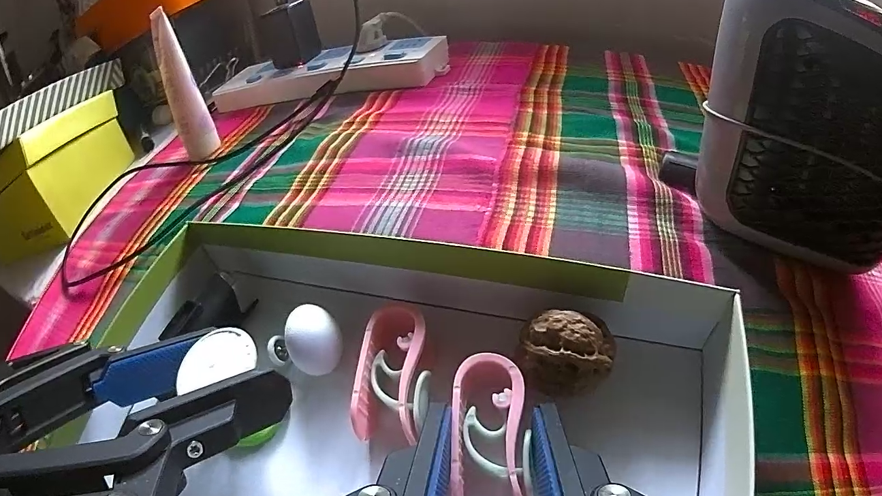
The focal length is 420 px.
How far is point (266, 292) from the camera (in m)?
0.176
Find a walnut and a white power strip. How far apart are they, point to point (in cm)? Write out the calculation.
Walnut: at (564, 349), depth ≈ 12.2 cm
White power strip: at (409, 60), depth ≈ 29.5 cm
Difference in the image plane ≈ 23.2 cm
Depth difference = 29.5 - 12.2 = 17.3 cm
Straight-line distance = √(difference in the image plane² + depth difference²) = √(23.2² + 17.3²) = 28.9 cm
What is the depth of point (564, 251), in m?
0.182
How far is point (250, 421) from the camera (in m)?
0.108
